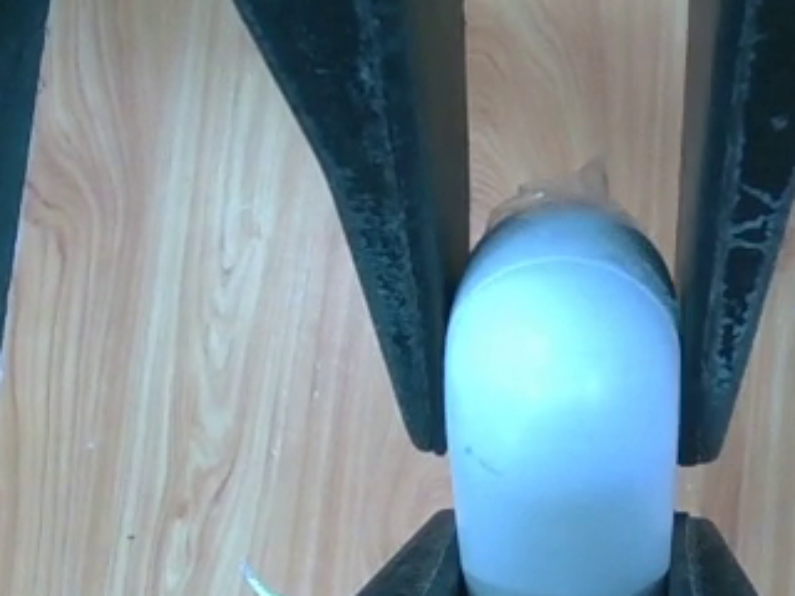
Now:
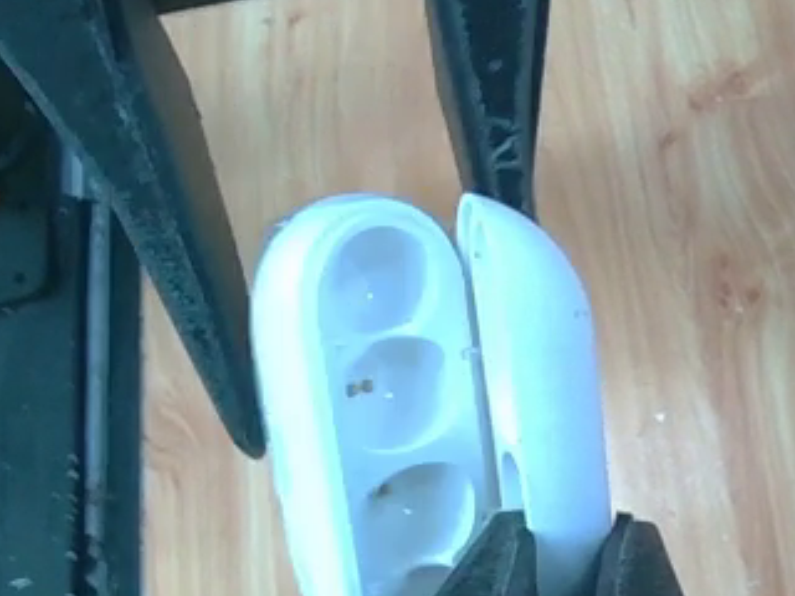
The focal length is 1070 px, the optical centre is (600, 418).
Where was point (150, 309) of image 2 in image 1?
[57, 21]
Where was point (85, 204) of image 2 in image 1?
out of view
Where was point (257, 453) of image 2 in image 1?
moved
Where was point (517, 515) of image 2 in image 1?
moved
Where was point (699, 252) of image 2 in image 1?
hidden
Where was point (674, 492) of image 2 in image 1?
hidden
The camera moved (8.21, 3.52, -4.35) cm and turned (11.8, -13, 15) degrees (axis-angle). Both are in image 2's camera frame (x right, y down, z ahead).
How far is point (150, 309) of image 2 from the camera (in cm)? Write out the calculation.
Match in image 1: (57, 21)
Lens distortion: small
With the camera's turn undone = (57, 21) rotated by (-11.8, 13, -15) degrees = (303, 382)
Disparity in x = 303 - 150 = 153 px
Pixels from centre = 303 - 600 = -297 px
Depth = (focal length · move right - pixels from centre · move ahead) / disparity = (1070 · 8.21 - (-297) · (-4.35)) / 153 = (8784.7 - 1291.95) / 153 = 7492.75 / 153 = 49.0 cm
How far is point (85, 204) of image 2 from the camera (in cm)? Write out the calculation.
Match in image 1: out of view, so can't triangulate
Depth by eye ≈ 53.0 cm
